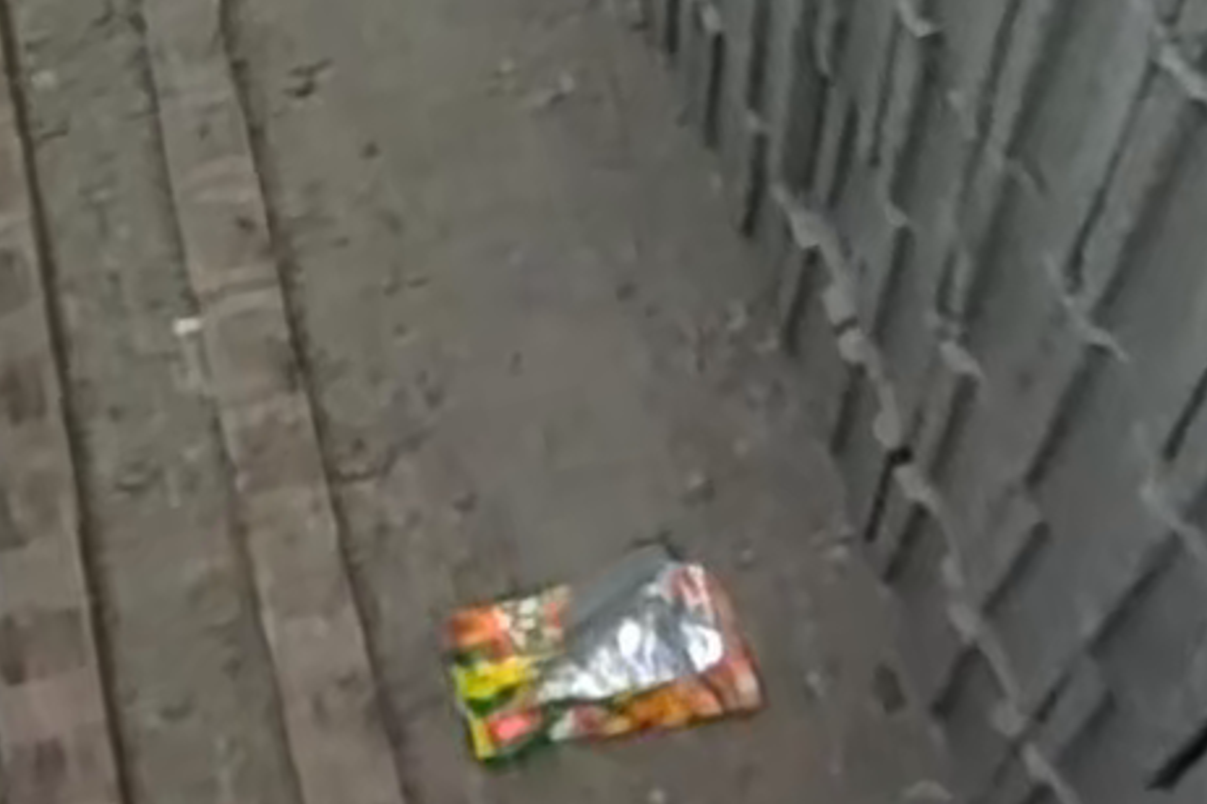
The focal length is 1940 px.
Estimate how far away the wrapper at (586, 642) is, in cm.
142.4
